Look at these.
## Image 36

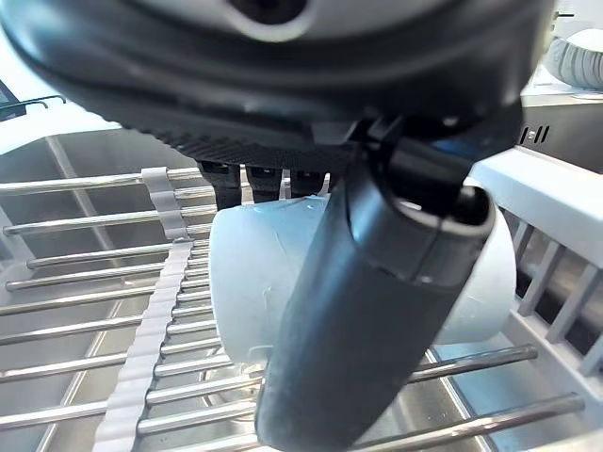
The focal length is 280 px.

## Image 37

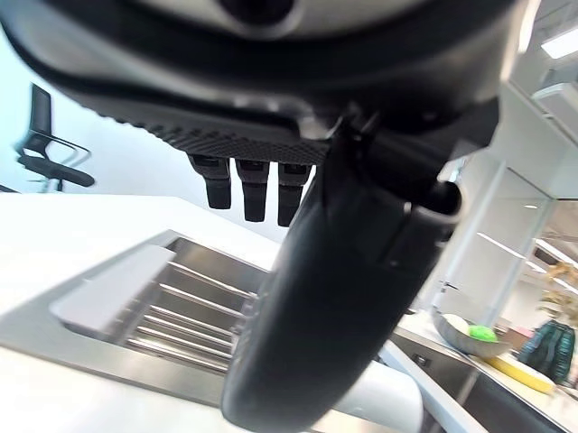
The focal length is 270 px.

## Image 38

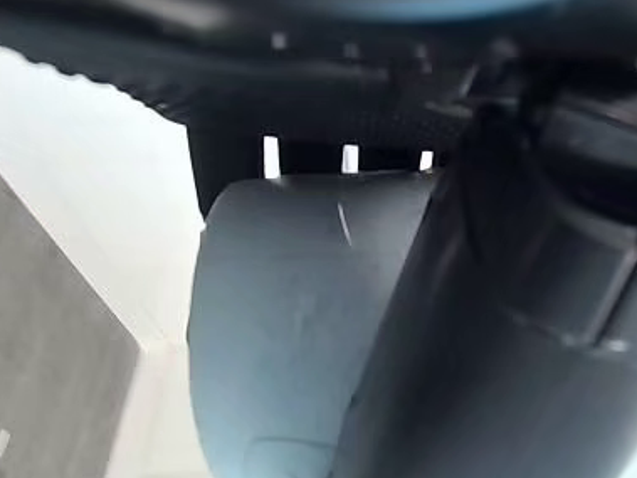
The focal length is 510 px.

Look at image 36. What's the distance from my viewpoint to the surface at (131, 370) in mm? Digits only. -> 122
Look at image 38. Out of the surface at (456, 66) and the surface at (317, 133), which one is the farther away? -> surface at (317, 133)
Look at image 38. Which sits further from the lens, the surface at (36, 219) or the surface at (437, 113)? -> surface at (36, 219)
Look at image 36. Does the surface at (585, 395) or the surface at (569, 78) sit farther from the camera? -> surface at (569, 78)
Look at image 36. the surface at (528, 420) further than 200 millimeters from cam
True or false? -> false
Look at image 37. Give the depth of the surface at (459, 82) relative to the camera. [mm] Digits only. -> 52
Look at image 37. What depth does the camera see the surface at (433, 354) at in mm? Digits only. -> 589
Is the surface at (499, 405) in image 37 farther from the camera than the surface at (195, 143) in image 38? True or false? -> true
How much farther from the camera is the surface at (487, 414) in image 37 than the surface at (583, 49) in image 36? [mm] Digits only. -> 150
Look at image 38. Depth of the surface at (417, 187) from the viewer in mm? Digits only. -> 116
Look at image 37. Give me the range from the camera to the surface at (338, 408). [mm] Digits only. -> 247
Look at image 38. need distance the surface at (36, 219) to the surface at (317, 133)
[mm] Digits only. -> 1424
